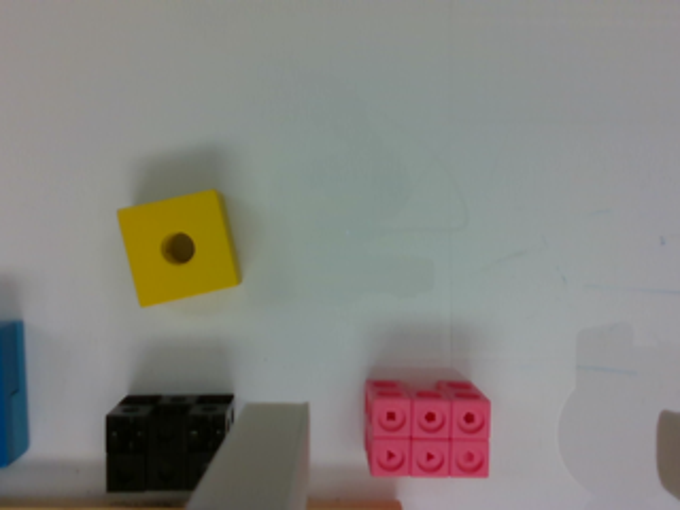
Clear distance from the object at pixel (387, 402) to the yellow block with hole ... 85 mm
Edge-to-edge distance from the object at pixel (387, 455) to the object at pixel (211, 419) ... 69 mm
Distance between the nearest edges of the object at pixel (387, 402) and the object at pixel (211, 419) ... 68 mm
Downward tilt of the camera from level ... 86°
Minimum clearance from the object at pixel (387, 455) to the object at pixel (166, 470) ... 89 mm
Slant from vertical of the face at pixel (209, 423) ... 86°
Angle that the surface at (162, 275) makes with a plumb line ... 87°
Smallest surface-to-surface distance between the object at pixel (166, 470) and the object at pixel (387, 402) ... 89 mm
